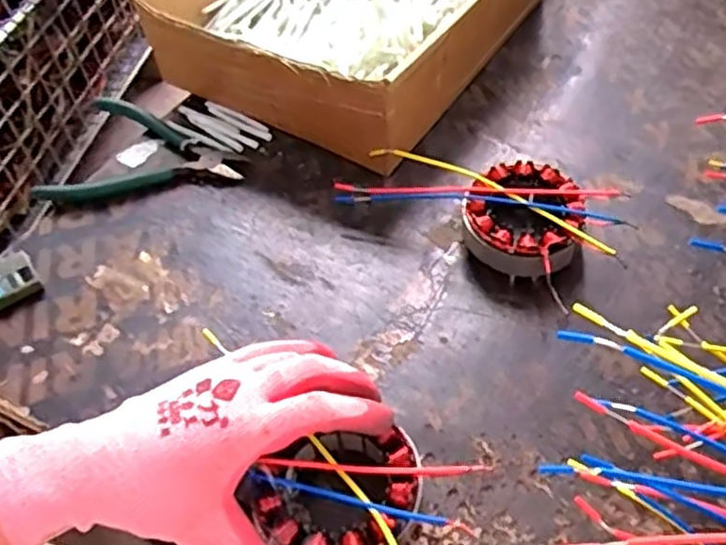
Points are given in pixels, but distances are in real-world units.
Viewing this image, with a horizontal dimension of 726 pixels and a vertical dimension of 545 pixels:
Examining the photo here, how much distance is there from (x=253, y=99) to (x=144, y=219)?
14.0cm

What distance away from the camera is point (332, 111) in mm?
526

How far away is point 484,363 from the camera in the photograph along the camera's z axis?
458mm

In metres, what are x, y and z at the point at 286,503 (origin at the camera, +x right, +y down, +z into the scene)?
(-0.038, 0.117, 0.383)

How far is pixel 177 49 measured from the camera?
0.581 metres

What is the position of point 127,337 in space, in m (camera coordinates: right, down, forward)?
(-0.151, 0.041, 0.491)

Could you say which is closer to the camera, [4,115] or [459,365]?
[459,365]

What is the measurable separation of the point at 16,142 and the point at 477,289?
89.9 cm

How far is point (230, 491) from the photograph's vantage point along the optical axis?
1.179 ft

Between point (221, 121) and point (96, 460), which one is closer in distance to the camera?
point (96, 460)

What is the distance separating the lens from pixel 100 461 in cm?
35.3

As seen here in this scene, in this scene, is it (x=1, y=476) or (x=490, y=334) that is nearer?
(x=1, y=476)

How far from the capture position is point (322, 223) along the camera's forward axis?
536 mm

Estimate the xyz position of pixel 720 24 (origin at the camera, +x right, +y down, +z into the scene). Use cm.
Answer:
(35.6, -24.6, 66.3)

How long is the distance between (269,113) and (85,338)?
232mm

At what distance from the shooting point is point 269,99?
1.937 ft

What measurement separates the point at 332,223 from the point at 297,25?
19.6 centimetres

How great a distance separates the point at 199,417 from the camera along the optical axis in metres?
0.360

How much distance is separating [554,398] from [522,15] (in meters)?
0.394

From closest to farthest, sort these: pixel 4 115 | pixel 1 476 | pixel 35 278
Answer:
pixel 1 476 < pixel 35 278 < pixel 4 115

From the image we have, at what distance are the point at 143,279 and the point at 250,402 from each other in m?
0.187

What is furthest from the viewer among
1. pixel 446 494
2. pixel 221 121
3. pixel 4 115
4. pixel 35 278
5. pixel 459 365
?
pixel 4 115

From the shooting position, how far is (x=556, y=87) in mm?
615
